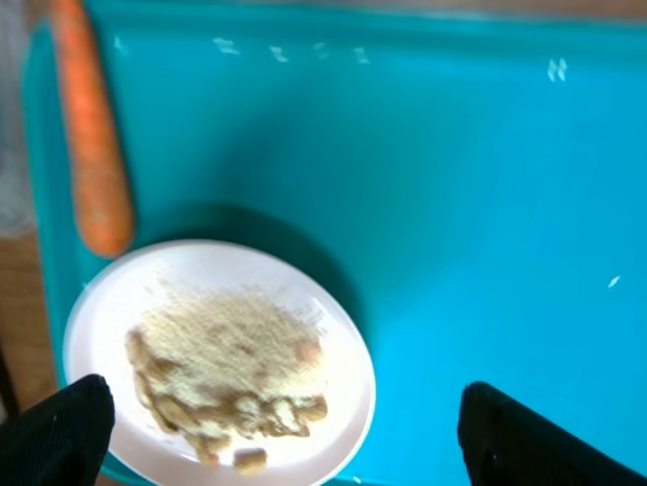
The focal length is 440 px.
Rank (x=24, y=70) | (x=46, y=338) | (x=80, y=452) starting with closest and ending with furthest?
(x=80, y=452)
(x=24, y=70)
(x=46, y=338)

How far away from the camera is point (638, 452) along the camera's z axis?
0.286m

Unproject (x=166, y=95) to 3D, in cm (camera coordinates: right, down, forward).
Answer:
(-8.2, -7.7, 22.1)

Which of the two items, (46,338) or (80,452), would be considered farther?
(46,338)

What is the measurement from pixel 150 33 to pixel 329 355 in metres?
0.199

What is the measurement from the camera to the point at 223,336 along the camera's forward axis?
0.829 ft

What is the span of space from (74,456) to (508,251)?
0.738 ft

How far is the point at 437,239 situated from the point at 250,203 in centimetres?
10.4

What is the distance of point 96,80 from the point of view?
199 millimetres

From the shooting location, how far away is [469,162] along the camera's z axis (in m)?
0.230

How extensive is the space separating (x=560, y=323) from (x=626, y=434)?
91 mm

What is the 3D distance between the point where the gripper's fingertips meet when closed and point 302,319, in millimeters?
157

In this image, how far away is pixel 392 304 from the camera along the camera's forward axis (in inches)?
10.11

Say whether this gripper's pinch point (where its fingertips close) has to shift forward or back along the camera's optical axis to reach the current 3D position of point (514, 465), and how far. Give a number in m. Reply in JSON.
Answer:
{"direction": "back", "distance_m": 0.017}

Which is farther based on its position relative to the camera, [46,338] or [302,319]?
[46,338]

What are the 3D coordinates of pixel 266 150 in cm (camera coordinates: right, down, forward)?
(-3.1, -4.9, 23.0)

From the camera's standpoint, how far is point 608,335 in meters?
0.260

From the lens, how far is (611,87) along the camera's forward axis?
0.218 meters

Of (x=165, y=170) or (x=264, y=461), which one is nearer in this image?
(x=165, y=170)

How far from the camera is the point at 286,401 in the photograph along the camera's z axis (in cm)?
26.3

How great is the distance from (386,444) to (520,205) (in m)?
0.173

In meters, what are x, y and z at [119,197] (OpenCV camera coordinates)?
(-0.105, -0.023, 0.217)

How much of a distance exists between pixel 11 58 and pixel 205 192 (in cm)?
11.7

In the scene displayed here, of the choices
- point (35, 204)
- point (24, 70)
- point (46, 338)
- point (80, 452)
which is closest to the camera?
point (80, 452)

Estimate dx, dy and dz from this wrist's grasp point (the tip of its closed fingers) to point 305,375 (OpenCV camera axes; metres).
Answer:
(-0.002, 0.046, 0.167)

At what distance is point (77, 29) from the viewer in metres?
0.188

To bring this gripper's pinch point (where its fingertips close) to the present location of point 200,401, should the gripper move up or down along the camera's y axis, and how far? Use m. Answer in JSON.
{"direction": "down", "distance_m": 0.062}
